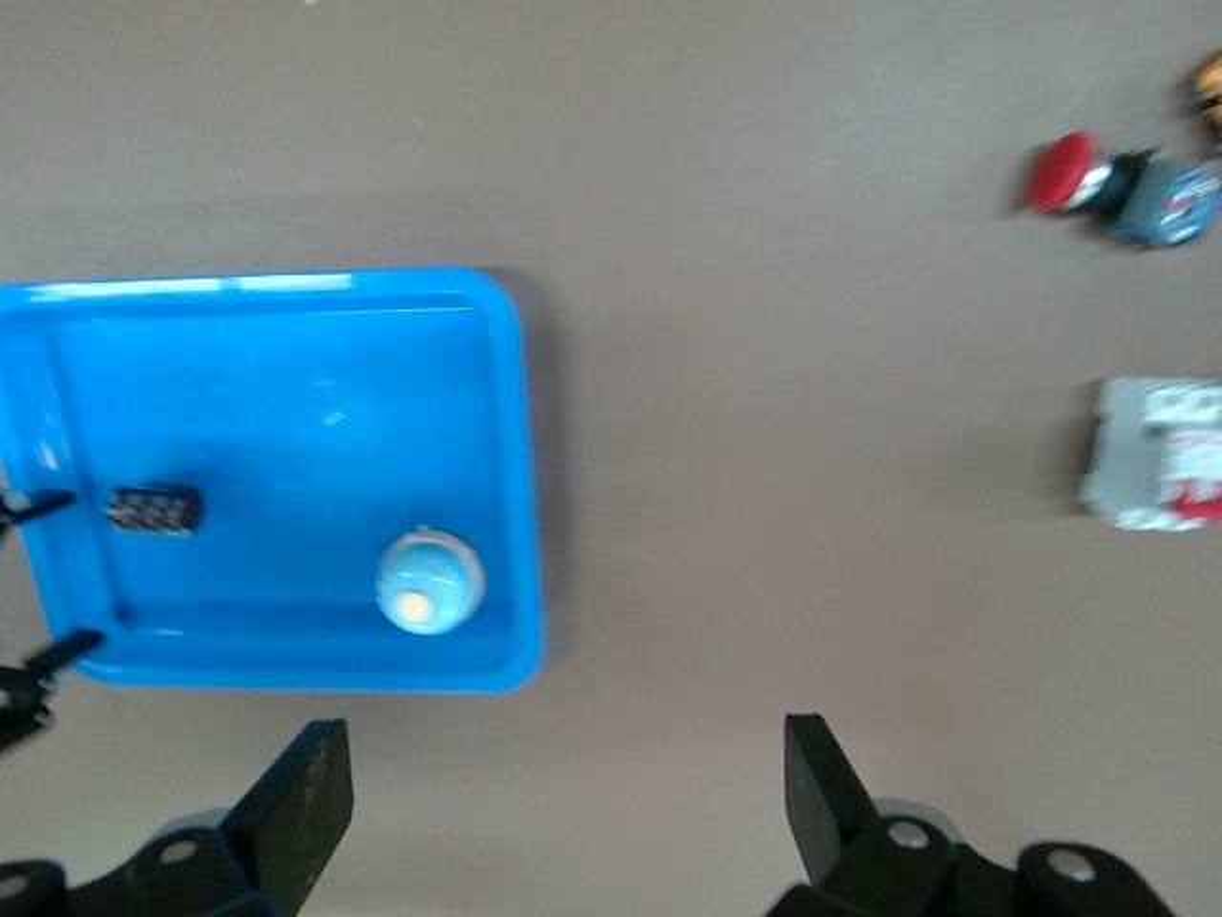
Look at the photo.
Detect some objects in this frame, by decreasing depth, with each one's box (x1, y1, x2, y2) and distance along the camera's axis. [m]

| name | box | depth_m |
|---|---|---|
| blue plastic tray | [0, 269, 544, 692] | 0.453 |
| light blue round container | [376, 529, 485, 636] | 0.442 |

